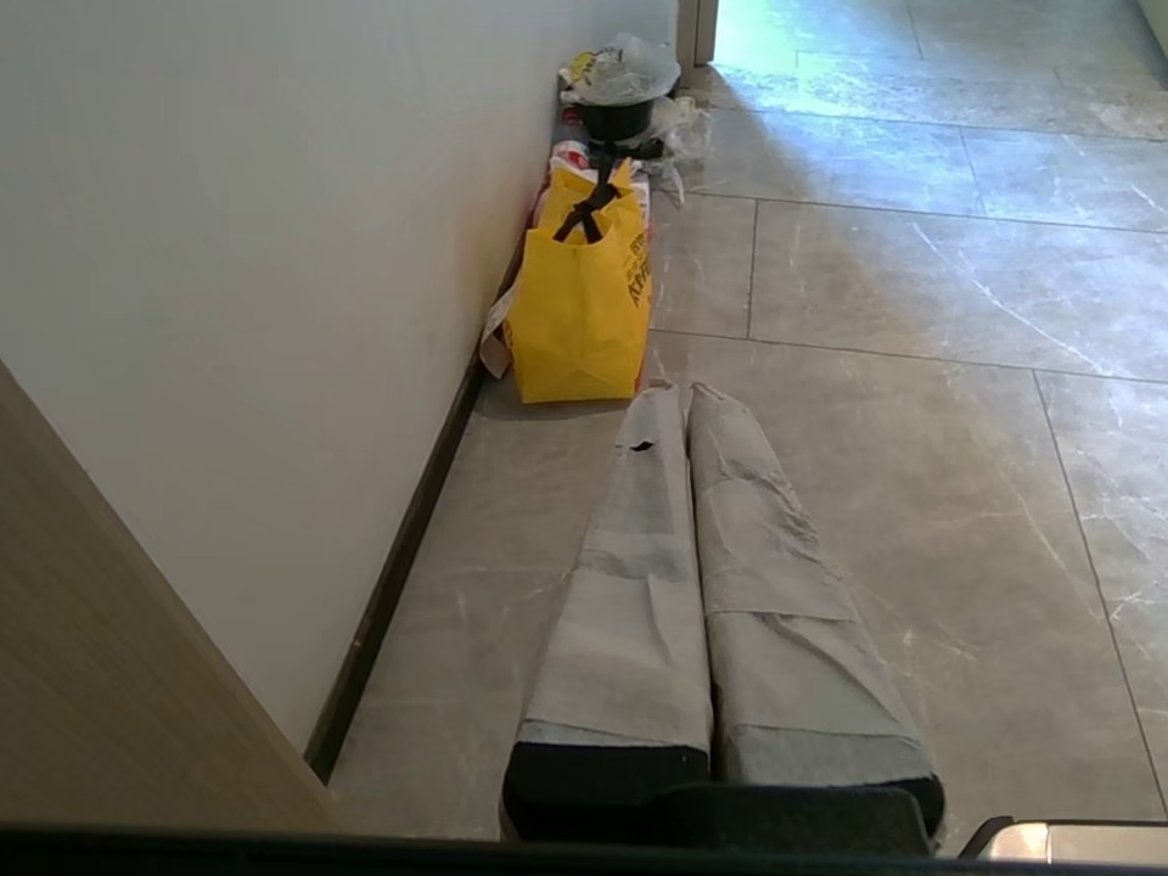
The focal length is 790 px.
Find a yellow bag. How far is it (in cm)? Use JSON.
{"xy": [577, 324], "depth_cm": 95.8}
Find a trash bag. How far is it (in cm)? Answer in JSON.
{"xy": [625, 74], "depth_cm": 135.2}
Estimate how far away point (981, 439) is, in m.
1.041
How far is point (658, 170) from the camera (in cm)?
145.4
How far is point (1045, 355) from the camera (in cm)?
115.5
